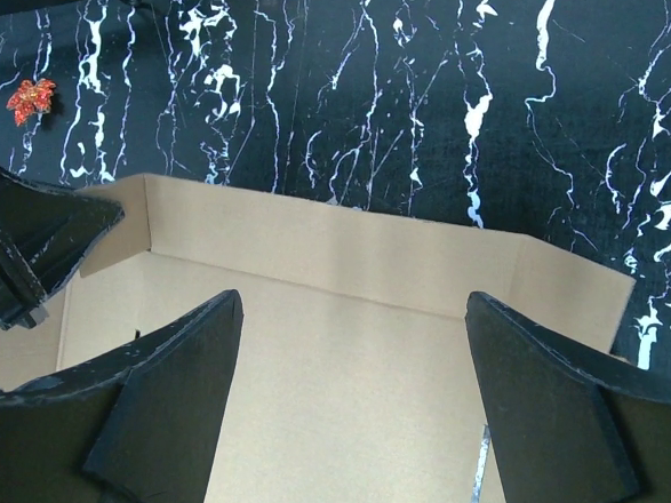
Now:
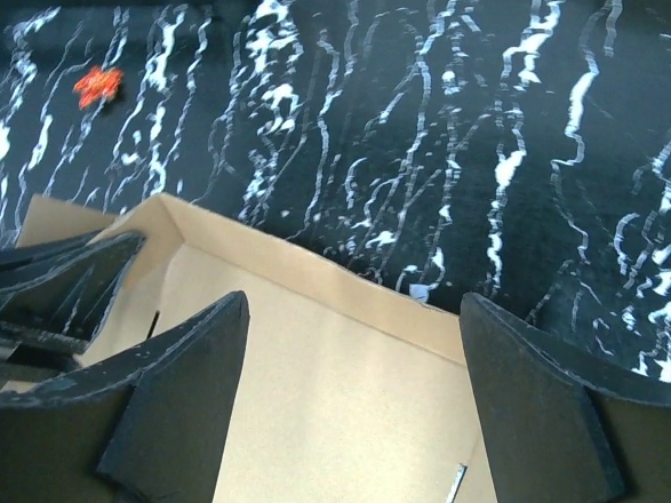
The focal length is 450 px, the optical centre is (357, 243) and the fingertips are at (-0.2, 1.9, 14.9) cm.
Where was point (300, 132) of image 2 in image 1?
[249, 114]
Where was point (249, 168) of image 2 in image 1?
[202, 163]
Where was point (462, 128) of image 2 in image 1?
[419, 81]
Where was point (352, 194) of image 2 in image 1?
[313, 173]
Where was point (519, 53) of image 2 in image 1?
out of view
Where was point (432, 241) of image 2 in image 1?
[407, 210]
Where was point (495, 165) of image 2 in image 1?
[464, 115]
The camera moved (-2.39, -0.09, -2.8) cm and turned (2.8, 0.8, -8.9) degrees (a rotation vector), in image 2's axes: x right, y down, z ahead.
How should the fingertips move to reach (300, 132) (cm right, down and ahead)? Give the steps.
Same point in image 1: (249, 114)
Lens distortion: small
Corrected for the turn = (249, 114) rotated by (-2.8, -0.8, 8.9) degrees = (263, 122)
Parallax in x = 263 - 300 = -37 px
Pixels from centre = 263 - 357 = -94 px
Depth = (focal length · move right - pixels from centre · move ahead) / parallax = (450 · (-2.39) - (-94) · (-2.8)) / (-37) = (-1075.5 - 263.2) / (-37) = -1338.7 / (-37) = 36.2 cm
Right of the camera = (x - centre x) · depth / focal length = (300 - 357) · 36.2 / 450 = -4.6 cm
Down from the camera = (y - centre y) · depth / focal length = (132 - 243) · 36.2 / 450 = -8.9 cm
From the fingertips = (right, down, depth) - fingertips = (-4.6, -8.9, 36.2) - (-0.2, 1.9, 14.9) = (-4.4, -10.8, 21.3) cm
Between the fingers? no
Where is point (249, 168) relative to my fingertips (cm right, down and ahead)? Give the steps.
Same point in image 1: (202, 163)
Lens distortion: small
Corrected for the turn = (202, 163) rotated by (-2.8, -0.8, 8.9) degrees = (209, 162)
Parallax in x = 209 - 249 = -40 px
Pixels from centre = 209 - 357 = -148 px
Depth = (focal length · move right - pixels from centre · move ahead) / parallax = (450 · (-2.39) - (-148) · (-2.8)) / (-40) = (-1075.5 - 414.4) / (-40) = -1489.9 / (-40) = 37.2 cm
Right of the camera = (x - centre x) · depth / focal length = (249 - 357) · 37.2 / 450 = -8.9 cm
Down from the camera = (y - centre y) · depth / focal length = (168 - 243) · 37.2 / 450 = -6.2 cm
From the fingertips = (right, down, depth) - fingertips = (-8.9, -6.2, 37.2) - (-0.2, 1.9, 14.9) = (-8.7, -8.1, 22.3) cm
Between the fingers? no
